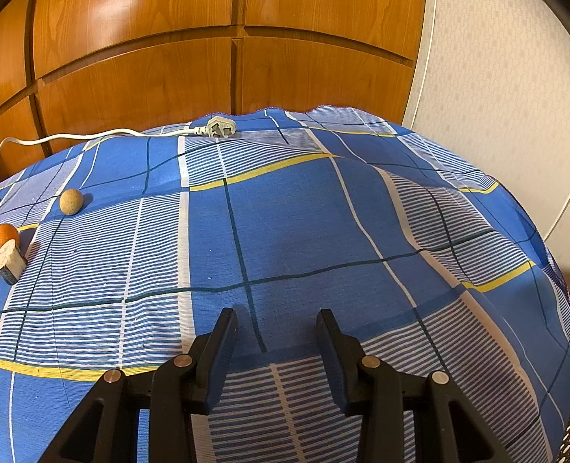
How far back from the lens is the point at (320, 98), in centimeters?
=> 40.3 centimetres
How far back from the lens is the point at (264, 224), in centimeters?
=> 17.0 centimetres
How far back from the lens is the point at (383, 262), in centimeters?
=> 15.5 centimetres
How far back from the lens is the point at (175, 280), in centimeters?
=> 12.8 centimetres
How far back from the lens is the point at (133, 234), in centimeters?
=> 15.4 centimetres
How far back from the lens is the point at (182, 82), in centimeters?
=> 30.9 centimetres
